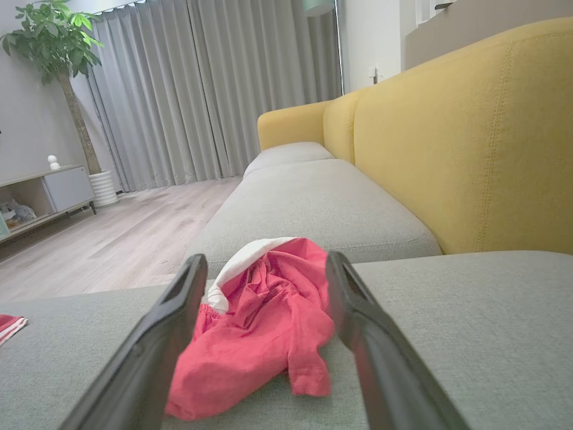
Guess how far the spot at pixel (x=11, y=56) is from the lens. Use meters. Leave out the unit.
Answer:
2.404
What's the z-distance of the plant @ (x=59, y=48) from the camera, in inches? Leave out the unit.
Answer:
103.3
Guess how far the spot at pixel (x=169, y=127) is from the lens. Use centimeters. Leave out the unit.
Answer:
355.6
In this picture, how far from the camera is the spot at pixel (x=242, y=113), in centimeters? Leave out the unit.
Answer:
352.1
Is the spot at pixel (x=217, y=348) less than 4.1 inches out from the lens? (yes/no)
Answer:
No.
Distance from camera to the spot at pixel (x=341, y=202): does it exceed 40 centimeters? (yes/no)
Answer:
Yes.
